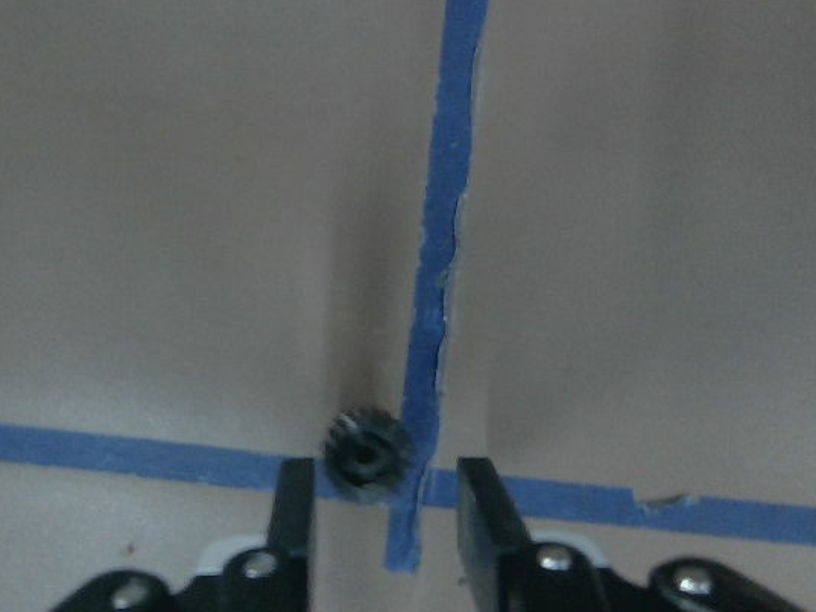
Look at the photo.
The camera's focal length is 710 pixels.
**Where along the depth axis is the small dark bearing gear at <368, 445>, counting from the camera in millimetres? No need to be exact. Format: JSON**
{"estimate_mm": 171}

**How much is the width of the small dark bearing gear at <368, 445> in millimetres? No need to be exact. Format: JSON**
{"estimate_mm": 21}

